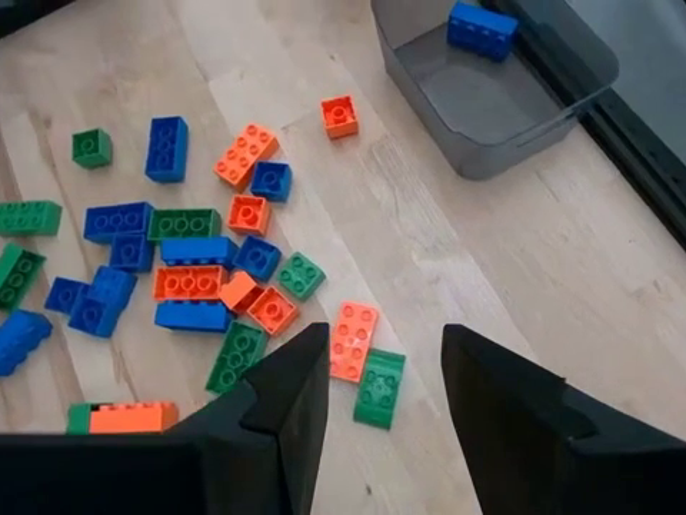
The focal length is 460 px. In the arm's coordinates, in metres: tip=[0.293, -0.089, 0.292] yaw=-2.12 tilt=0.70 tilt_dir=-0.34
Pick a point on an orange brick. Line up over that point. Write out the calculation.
Orange brick: at (353, 329)
Going straight down, the gripper lands at: (421, 395)
Gap right in the picture ≈ -0.055 m
Gap up in the picture ≈ 0.053 m
Picture right, in the arm's axes = (cos(yaw), sin(yaw)) = (cos(-2.12), sin(-2.12)) = (-0.522, -0.853)
Picture up, in the arm's axes = (-sin(yaw), cos(yaw)) = (0.853, -0.522)
Move = gap right × picture right + gap up × picture up = -0.055 × (-0.522, -0.853) + 0.053 × (0.853, -0.522) = (0.074, 0.019) m
New position = tip + move = (0.293, -0.089) + (0.074, 0.019) = (0.367, -0.070) m
Length of the move = √(0.074² + 0.019²) = 0.076 m
Lined up before moving (within 0.02 m)? 0.076 ≥ 0.02, so no
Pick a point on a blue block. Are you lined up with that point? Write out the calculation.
Blue block: at (26, 328)
Going straight down, the gripper lands at: (421, 395)
Gap right in the picture ≈ -0.355 m
Gap up in the picture ≈ 0.057 m
Picture right, in the arm's axes = (cos(yaw), sin(yaw)) = (cos(-2.12), sin(-2.12)) = (-0.522, -0.853)
Picture up, in the arm's axes = (-sin(yaw), cos(yaw)) = (0.853, -0.522)
Move = gap right × picture right + gap up × picture up = -0.355 × (-0.522, -0.853) + 0.057 × (0.853, -0.522) = (0.234, 0.273) m
New position = tip + move = (0.293, -0.089) + (0.234, 0.273) = (0.527, 0.184) m
Length of the move = √(0.234² + 0.273²) = 0.360 m
Lined up (within 0.02 m)? 0.360 ≥ 0.02, so no
